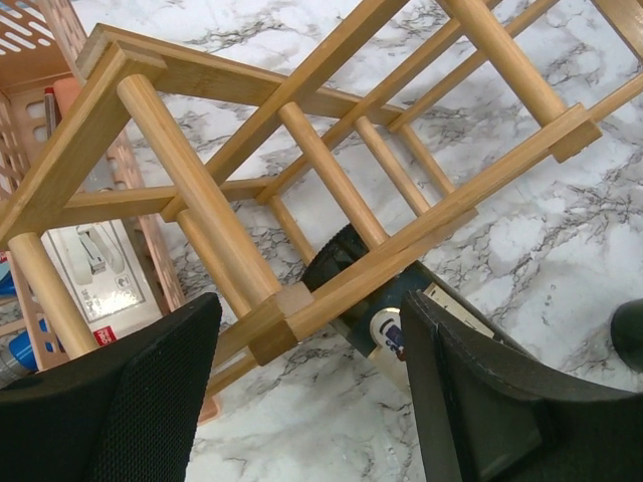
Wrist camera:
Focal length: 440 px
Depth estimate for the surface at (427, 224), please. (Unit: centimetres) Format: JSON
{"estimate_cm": 20.3}
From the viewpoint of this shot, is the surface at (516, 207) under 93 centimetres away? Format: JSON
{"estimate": true}
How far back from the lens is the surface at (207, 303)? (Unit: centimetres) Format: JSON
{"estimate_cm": 13.2}
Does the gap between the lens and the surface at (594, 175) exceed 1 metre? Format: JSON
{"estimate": false}
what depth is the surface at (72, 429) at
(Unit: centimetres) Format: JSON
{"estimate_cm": 6.3}
